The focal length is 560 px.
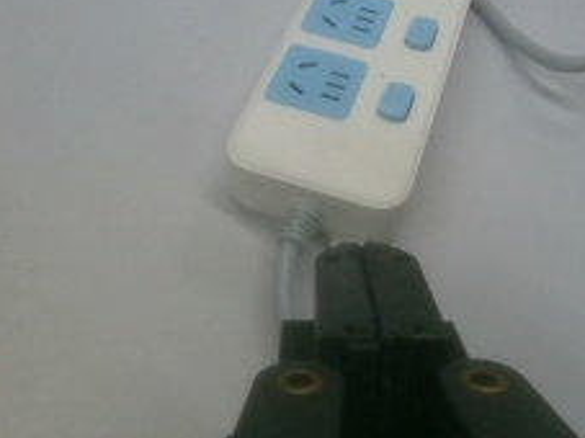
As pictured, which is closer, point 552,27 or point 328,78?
point 328,78

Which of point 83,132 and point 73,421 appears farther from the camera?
point 83,132

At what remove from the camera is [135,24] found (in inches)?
11.36

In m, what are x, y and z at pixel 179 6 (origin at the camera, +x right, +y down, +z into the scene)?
(-0.058, -0.109, 0.296)

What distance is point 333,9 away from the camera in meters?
0.25

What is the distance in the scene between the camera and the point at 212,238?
0.732ft

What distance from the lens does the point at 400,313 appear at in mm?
88

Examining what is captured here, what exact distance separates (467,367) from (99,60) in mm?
250

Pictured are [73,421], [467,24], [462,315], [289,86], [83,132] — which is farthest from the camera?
[467,24]

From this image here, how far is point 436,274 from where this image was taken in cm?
21.6

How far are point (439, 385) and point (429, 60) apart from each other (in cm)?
19.0

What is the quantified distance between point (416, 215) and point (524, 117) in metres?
0.08

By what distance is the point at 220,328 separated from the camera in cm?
20.3

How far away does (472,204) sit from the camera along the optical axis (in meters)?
0.23

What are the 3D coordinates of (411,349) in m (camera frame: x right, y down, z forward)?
(0.018, 0.019, 0.081)

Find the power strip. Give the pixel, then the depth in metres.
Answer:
[351, 78], 0.229 metres

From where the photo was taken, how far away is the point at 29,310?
20.6cm

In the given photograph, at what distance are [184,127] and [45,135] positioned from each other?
0.197 feet
